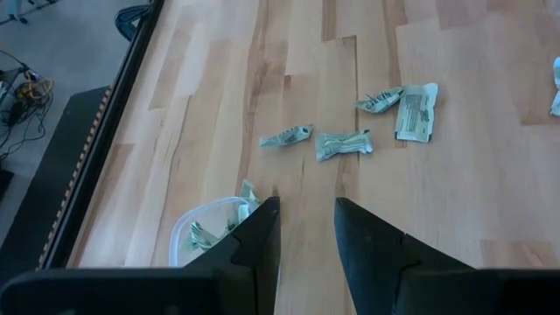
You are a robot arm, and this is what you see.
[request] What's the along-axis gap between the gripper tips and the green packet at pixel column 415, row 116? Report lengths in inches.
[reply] 6.5 in
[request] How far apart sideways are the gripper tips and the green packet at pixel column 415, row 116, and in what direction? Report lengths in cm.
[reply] right: 11.3 cm
